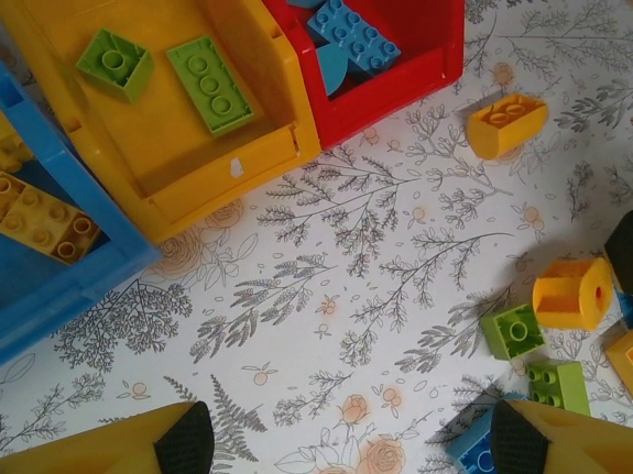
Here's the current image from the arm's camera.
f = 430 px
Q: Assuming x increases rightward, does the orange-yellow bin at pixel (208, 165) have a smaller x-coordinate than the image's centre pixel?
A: yes
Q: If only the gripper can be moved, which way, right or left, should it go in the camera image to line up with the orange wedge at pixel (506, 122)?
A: right
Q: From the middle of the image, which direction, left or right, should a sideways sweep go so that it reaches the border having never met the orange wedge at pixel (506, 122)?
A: left
